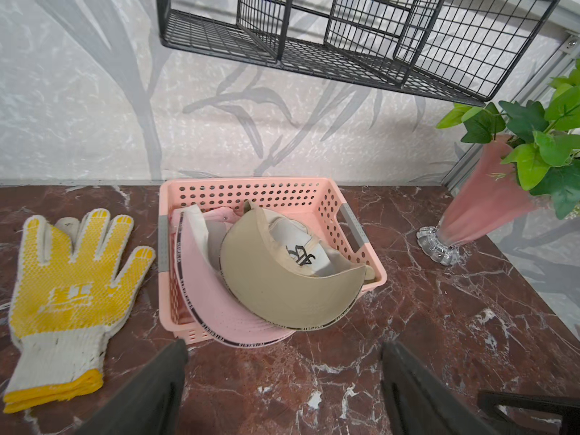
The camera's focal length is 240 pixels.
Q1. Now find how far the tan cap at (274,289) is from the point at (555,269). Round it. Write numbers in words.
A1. twenty-seven inches

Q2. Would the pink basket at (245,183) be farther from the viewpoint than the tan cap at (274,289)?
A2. yes

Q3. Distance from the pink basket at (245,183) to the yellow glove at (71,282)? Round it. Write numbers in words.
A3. ten inches

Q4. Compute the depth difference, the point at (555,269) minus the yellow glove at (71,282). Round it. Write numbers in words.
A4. eleven inches

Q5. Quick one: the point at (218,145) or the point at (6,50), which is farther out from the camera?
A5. the point at (218,145)

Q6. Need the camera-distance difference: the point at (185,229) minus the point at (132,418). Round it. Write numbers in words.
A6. eight inches

